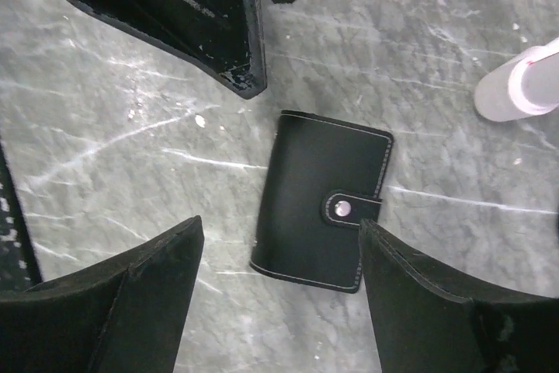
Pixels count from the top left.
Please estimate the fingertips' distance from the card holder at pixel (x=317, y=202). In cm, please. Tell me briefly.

The card holder is 6.4 cm away.

